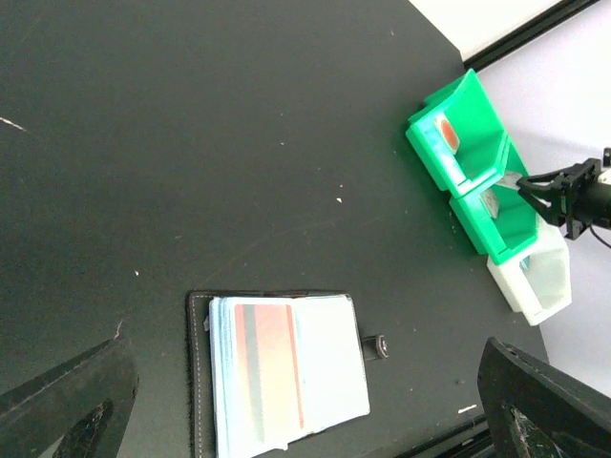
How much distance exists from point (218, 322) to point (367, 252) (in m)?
0.187

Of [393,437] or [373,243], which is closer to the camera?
[393,437]

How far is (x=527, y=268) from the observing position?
0.648 meters

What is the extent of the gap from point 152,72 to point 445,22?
2.395 ft

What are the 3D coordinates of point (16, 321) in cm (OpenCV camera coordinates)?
(-13.7, 4.2, 17.4)

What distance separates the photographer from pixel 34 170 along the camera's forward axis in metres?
0.198

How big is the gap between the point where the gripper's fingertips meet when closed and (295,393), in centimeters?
17.7

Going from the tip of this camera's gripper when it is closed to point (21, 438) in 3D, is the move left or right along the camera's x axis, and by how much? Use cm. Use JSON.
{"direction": "left", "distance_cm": 4.6}

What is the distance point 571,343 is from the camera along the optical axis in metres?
0.674

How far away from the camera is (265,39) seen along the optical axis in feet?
1.202

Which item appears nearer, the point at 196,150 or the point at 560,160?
the point at 196,150

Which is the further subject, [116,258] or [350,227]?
[350,227]

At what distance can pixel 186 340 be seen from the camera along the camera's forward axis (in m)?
0.227

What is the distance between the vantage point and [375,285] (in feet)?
1.211

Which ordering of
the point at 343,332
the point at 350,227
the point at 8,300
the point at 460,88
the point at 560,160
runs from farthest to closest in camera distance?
the point at 560,160, the point at 460,88, the point at 350,227, the point at 343,332, the point at 8,300

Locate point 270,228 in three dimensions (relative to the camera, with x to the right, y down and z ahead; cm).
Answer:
(-2.9, -0.3, 29.8)

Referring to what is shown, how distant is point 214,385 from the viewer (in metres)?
0.220

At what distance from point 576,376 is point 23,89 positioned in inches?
33.73

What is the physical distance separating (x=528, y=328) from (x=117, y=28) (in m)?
0.681

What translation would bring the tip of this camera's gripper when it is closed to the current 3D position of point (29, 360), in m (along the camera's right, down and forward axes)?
(-0.130, 0.027, 0.078)

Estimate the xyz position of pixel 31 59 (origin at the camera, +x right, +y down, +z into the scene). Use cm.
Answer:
(-15.8, -9.9, 21.3)

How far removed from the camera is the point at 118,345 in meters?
0.087

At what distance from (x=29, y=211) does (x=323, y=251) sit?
0.213 m

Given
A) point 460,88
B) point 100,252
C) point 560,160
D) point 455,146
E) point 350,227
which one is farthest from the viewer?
point 560,160

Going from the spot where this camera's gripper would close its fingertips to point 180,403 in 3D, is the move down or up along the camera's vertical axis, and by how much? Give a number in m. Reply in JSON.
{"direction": "down", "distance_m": 0.065}

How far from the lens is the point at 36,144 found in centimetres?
20.2

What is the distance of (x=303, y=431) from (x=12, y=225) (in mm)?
210
